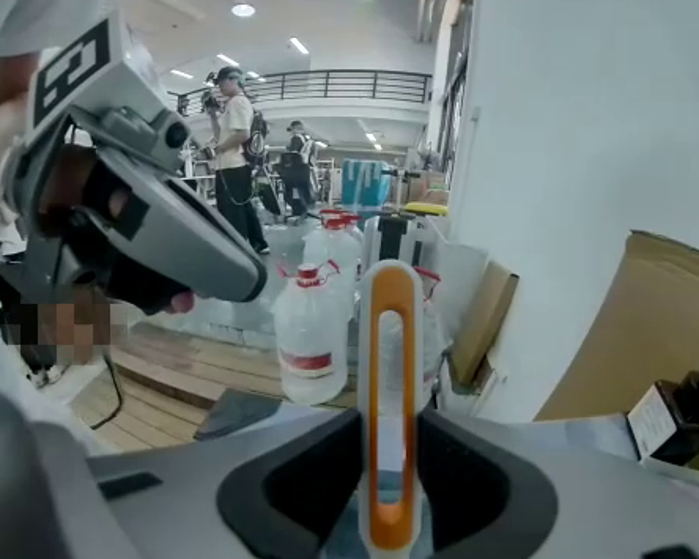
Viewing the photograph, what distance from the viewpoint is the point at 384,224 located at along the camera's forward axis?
1.018 metres

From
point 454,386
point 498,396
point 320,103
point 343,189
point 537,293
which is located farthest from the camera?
point 320,103

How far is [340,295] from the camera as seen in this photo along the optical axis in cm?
83.7

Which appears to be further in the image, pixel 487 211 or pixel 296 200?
pixel 296 200

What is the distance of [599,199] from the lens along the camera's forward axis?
307 millimetres

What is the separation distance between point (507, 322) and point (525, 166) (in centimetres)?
53.9

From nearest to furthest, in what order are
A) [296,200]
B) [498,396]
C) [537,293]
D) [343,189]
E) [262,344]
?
1. [537,293]
2. [498,396]
3. [262,344]
4. [343,189]
5. [296,200]

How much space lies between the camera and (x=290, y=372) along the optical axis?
2.646 ft

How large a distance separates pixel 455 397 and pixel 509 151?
100.1 centimetres

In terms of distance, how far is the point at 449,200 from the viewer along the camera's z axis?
1723 millimetres

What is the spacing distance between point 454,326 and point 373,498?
95.2 cm

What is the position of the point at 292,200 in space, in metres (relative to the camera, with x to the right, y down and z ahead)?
(-0.805, -1.080, 3.272)

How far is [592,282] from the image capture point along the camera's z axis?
0.315 metres

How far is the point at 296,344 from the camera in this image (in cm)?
76.2

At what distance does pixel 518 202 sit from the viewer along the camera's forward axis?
0.666m

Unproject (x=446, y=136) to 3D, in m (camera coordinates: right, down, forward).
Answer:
(1.498, -2.415, 3.431)

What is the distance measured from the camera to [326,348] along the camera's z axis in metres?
0.783

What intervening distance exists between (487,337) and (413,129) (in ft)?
19.212

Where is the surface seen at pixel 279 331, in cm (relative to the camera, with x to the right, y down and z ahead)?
(-23.4, 16.8, 78.1)

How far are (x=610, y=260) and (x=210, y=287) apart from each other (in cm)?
55.7

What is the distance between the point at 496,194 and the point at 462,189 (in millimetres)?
623

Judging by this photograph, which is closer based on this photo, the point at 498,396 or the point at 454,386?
the point at 498,396

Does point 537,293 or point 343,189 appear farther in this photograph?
point 343,189
